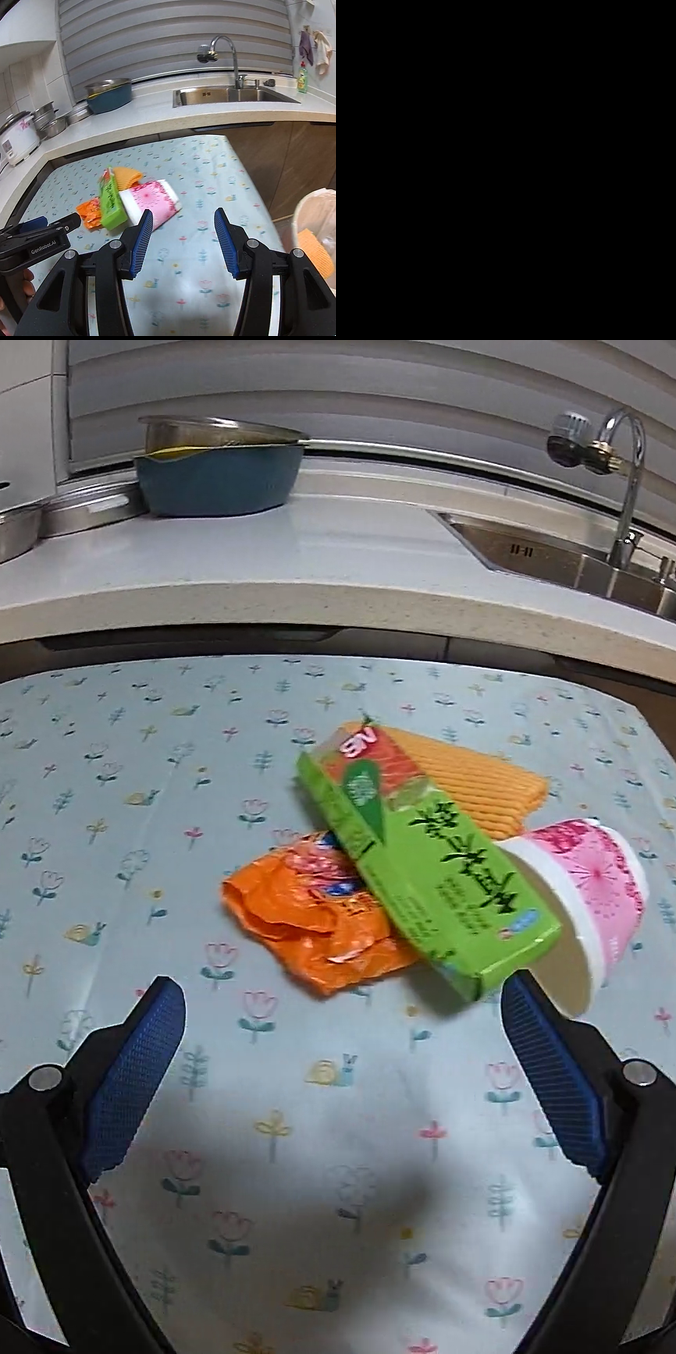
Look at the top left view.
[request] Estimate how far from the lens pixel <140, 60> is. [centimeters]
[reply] 85.2
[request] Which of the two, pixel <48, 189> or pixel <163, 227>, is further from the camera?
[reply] pixel <48, 189>
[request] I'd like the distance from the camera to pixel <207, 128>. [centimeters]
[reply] 48.2
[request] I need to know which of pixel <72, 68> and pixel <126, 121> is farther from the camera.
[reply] pixel <72, 68>
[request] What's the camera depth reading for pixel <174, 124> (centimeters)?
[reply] 47.7
